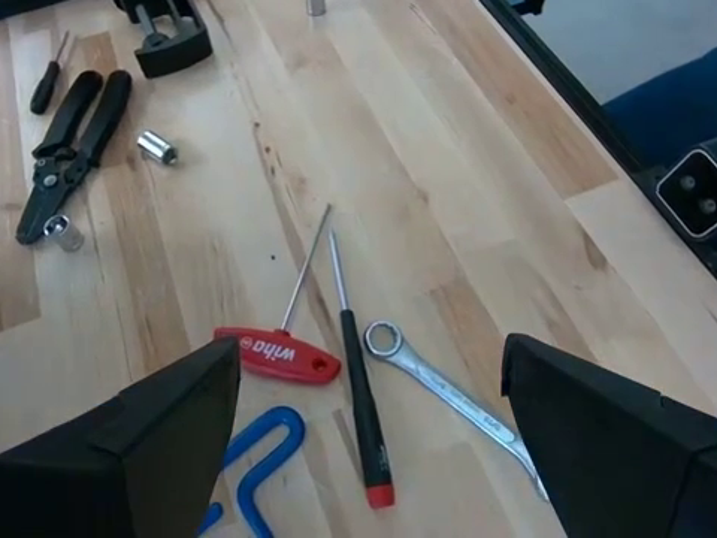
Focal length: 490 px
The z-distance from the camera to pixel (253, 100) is 38 centimetres.
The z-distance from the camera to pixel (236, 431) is 27 centimetres.
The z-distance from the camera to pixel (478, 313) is 30 centimetres.
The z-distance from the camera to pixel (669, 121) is 60 centimetres.
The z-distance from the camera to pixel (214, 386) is 8 centimetres.
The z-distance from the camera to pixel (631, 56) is 145 centimetres.
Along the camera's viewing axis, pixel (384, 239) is 32 centimetres out.
